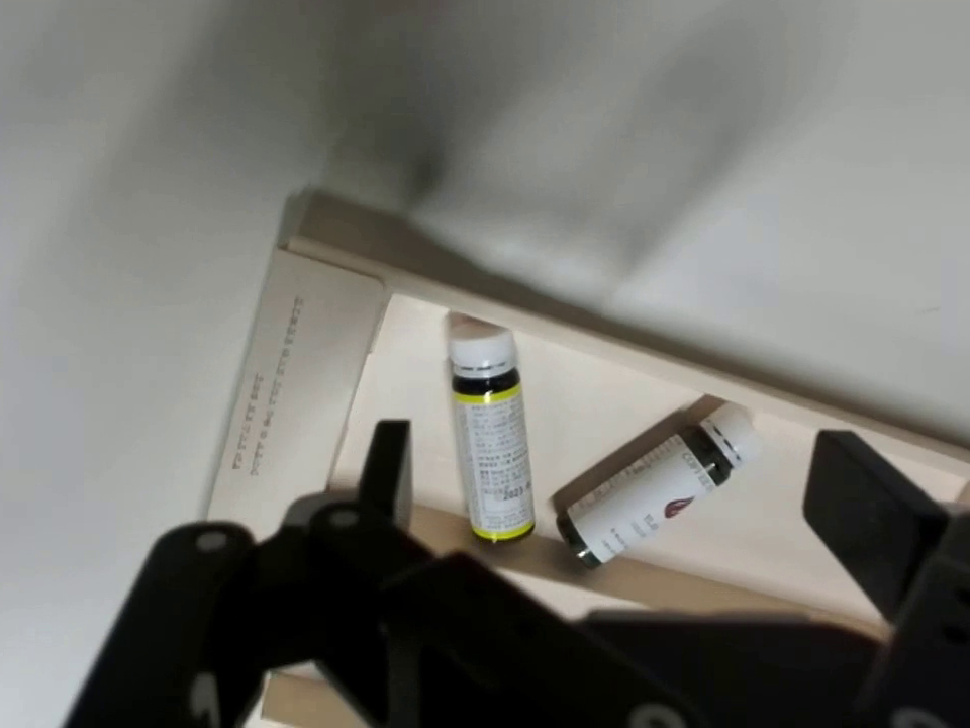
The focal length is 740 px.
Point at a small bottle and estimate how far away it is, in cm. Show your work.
Location: (680, 471)
Endpoints: (571, 548), (750, 424)
Size in pixels = √((750 - 571)² + (548 - 424)²) = 218 px
True size ≈ 8.1 cm
Depth = focal length × true size / size in pixels = 740 × 8.1 / 218 = 27.5 cm
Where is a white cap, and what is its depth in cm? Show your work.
Location: (483, 350)
Endpoints: (449, 346), (514, 346)
Size in pixels = 514 - 449 = 65 px
True size ≈ 2.3 cm
Depth = focal length × true size / size in pixels = 740 × 2.3 / 65 = 26.2 cm
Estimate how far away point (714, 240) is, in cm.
26.3
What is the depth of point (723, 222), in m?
0.26
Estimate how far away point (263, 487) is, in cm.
25.7
